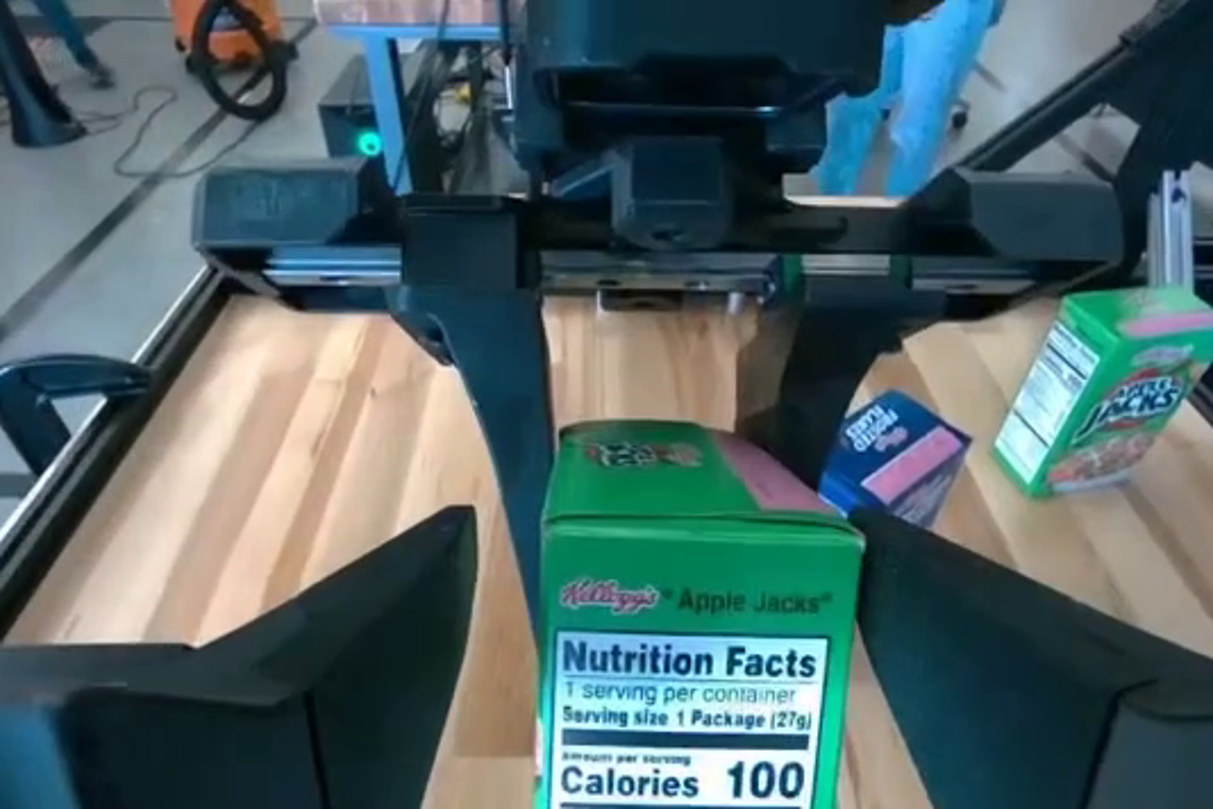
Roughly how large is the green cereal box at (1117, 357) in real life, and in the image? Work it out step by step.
Physical span ≈ 13.5 cm
Opposite edges: (1023, 487), (1169, 287)
Span in the image = √((1169 − 1023)² + (487 − 287)²) = 248 px
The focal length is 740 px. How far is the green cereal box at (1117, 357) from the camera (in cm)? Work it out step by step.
Depth = focal length × physical span / span in the image = 740 × 13.5 / 248 = 40.3 cm
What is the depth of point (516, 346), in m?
0.143
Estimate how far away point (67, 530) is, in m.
0.420
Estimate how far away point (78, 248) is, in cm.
236.0
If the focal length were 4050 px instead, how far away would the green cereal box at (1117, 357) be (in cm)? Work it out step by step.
Depth = focal length × physical span / span in the image = 4050 × 13.5 / 248 = 220.5 cm
